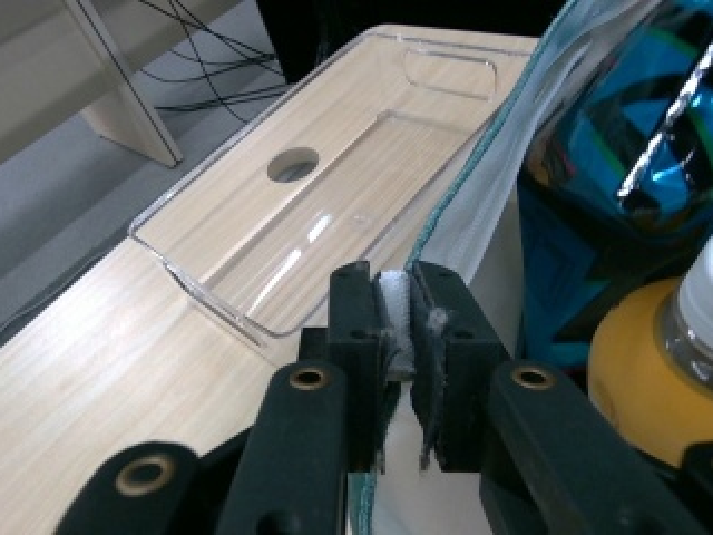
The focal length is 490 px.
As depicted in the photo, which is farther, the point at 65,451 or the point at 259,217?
the point at 259,217

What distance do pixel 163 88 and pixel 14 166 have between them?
26.91 inches

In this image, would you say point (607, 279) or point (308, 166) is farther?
point (308, 166)

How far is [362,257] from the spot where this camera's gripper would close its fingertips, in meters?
0.242

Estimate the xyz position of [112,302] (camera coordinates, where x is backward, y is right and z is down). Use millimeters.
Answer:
(-383, -195, 28)

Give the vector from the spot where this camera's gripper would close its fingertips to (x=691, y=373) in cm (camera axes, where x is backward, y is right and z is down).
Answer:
(-0.2, 7.2, 1.8)

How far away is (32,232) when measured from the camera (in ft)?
5.303

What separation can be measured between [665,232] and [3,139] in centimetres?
154.6

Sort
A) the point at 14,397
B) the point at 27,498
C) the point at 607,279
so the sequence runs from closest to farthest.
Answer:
the point at 607,279
the point at 27,498
the point at 14,397

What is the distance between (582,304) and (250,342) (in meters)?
0.213

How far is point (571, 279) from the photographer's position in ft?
0.652

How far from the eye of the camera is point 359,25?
139.2 cm

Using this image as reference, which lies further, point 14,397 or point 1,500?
point 14,397

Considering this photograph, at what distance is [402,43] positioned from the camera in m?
0.540

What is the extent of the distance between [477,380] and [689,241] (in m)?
0.130

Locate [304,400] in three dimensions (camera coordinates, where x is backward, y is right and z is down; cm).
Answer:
(-6.5, -0.7, 1.8)

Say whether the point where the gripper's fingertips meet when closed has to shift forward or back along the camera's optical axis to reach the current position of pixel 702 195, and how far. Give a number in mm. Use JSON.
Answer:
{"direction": "forward", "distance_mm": 40}

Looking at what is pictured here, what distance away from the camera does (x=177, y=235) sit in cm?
41.8

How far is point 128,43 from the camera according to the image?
1.415m

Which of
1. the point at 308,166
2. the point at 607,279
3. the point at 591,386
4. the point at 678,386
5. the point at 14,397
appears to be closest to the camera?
the point at 678,386

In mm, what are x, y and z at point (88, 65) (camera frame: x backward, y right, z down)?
(-1363, -766, -576)

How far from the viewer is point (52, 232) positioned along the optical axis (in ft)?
5.222

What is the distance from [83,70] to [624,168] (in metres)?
1.566

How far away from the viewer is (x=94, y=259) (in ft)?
4.779

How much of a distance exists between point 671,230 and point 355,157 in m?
0.303

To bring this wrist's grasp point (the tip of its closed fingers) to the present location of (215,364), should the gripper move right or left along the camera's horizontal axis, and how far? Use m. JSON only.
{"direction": "left", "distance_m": 0.103}

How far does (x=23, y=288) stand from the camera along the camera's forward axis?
144.2 centimetres
